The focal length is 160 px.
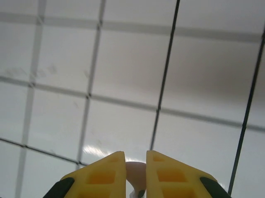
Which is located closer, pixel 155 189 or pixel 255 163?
pixel 155 189

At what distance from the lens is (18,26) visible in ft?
0.841

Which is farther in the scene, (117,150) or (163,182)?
(117,150)

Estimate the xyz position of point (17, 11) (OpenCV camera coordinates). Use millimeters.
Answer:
(-181, -142, 256)

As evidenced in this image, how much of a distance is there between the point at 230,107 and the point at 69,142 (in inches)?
8.72

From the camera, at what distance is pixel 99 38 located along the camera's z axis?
0.738 ft

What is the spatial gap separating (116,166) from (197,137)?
154 mm

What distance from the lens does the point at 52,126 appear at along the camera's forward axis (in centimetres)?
24.7

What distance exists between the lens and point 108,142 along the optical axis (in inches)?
8.90

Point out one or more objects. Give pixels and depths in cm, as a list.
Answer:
- small pale pinkish-lilac earbud [135,173]: 9.7 cm

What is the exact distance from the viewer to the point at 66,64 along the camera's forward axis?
9.38 inches

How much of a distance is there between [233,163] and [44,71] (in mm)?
286

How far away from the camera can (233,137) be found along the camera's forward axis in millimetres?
190

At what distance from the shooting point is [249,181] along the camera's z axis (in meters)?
0.187

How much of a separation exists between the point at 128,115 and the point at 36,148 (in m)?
0.161

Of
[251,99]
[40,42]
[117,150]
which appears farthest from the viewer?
[40,42]

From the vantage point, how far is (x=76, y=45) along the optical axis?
0.234 m

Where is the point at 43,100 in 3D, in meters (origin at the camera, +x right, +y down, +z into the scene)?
(-0.136, 0.000, 0.249)
